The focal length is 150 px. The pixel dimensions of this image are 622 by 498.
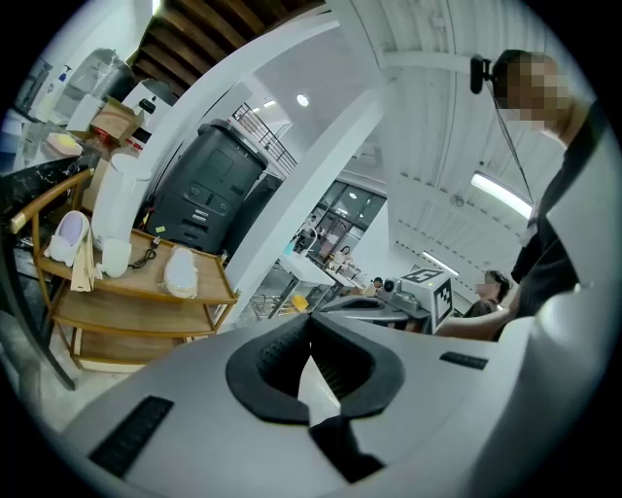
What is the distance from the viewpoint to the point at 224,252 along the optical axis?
133.3 cm

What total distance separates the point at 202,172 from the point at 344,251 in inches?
159.16

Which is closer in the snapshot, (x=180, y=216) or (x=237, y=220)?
(x=180, y=216)

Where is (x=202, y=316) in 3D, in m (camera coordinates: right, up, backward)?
(-0.490, -0.330, -0.545)

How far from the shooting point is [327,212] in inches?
281.26

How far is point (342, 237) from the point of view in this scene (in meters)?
6.55

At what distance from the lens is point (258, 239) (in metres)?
1.02

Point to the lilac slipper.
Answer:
(69, 236)

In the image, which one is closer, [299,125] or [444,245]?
[444,245]

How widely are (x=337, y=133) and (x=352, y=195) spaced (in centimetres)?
640.1

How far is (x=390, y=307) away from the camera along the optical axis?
173mm

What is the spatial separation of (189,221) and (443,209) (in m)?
3.67

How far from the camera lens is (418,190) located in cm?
226.4

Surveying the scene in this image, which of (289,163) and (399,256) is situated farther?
(289,163)

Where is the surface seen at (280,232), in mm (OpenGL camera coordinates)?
(-208, 86, -1033)

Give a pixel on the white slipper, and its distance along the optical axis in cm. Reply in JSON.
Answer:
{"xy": [180, 272], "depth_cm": 38.7}

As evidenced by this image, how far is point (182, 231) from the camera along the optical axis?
83.3 cm

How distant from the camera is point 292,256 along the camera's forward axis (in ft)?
4.36

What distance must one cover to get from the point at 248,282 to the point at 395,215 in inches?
155.56
